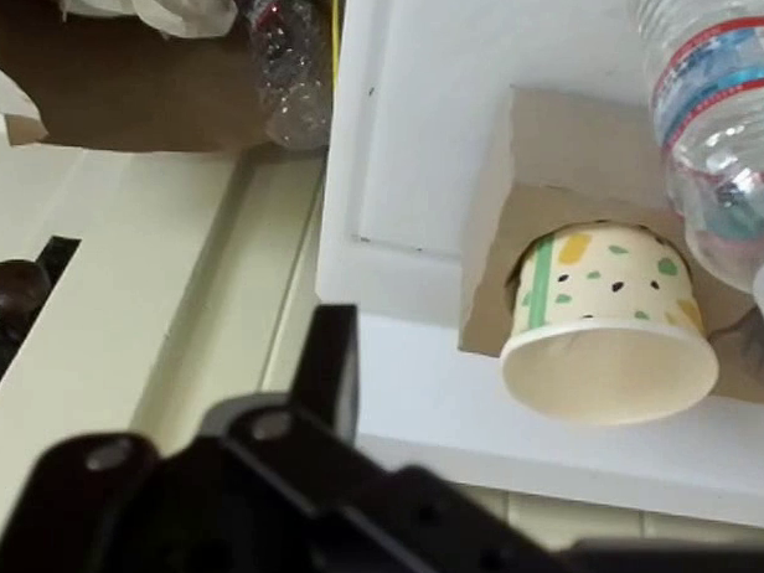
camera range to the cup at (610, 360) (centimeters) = 41
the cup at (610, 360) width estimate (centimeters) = 7
